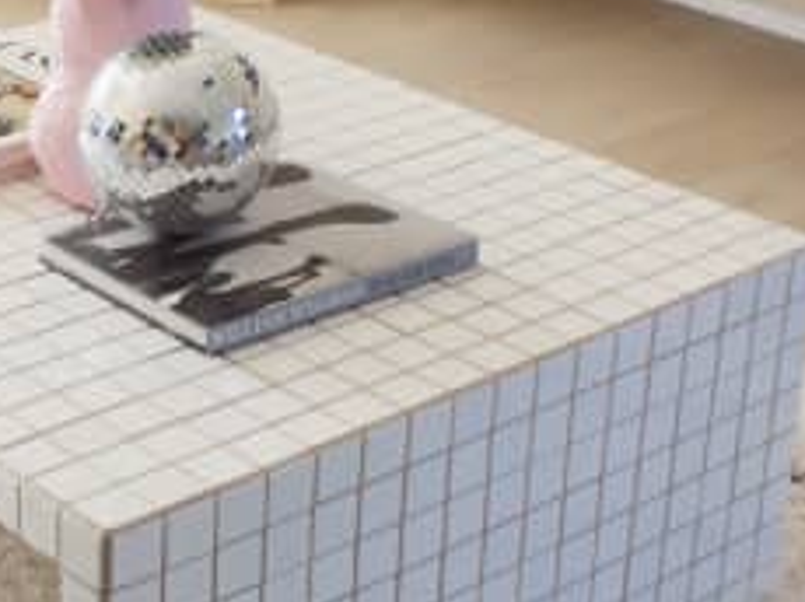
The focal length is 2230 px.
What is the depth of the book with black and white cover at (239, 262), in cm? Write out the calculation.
Edge pixels: (45, 262), (477, 243)
True span ≈ 36.2 cm
Span in the image = sqrt((477 - 45)^2 + (262 - 243)^2) = 432 px
Distance = focal length * true span / span in the image = 2230 * 36.2 / 432 = 186.9 cm
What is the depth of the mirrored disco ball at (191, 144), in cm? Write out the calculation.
Edge pixels: (186, 30), (186, 234)
True span ≈ 16.7 cm
Span in the image = 234 - 30 = 204 px
Distance = focal length * true span / span in the image = 2230 * 16.7 / 204 = 182.6 cm
